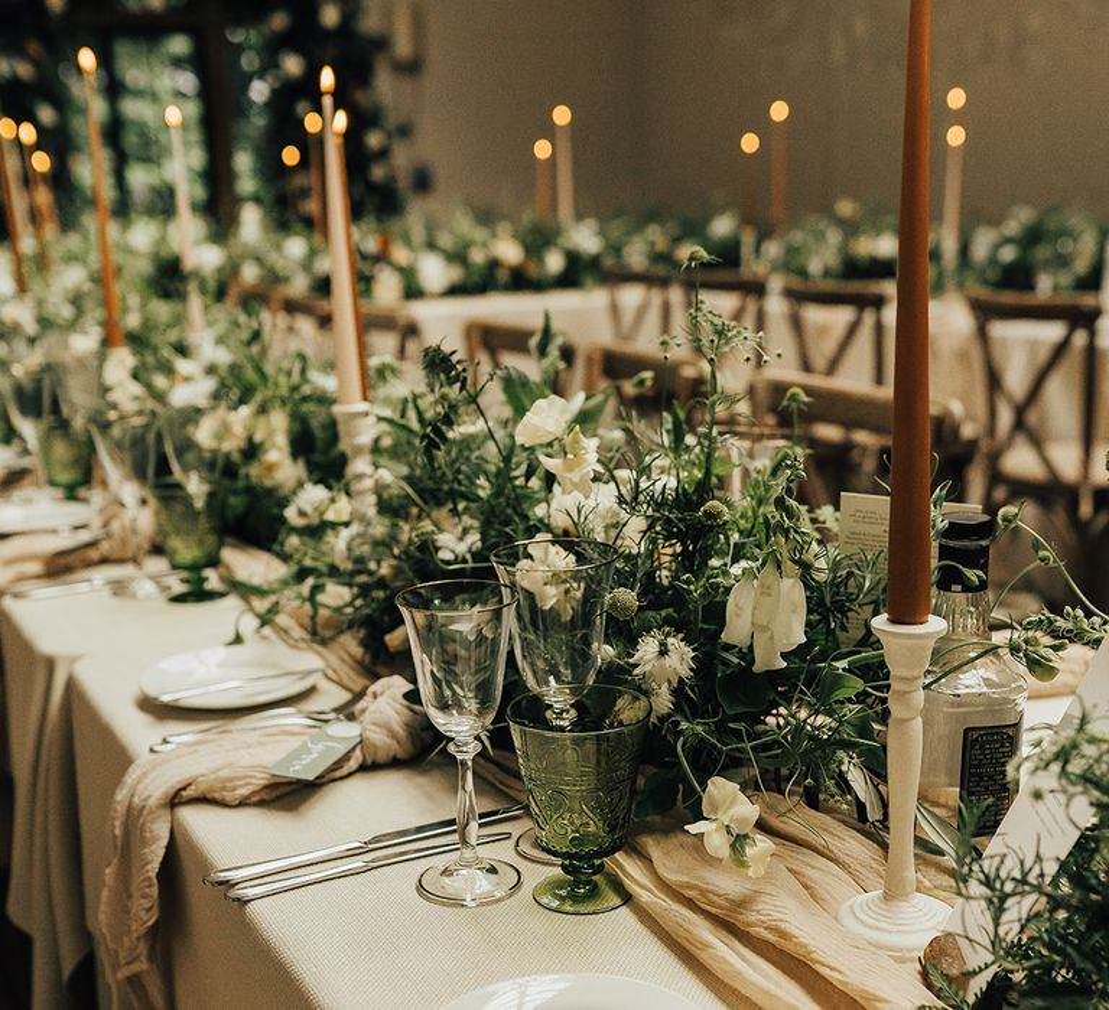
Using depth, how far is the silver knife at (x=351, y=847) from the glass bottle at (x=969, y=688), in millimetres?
408 mm.
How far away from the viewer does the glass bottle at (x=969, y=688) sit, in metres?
1.266 m.
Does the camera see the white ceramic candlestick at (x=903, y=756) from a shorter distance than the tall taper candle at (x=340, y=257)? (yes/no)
Yes.
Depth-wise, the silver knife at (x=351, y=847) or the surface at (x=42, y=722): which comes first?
The silver knife at (x=351, y=847).
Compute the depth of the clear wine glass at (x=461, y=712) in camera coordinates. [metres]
1.257 m.
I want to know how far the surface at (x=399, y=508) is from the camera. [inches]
65.4 in.
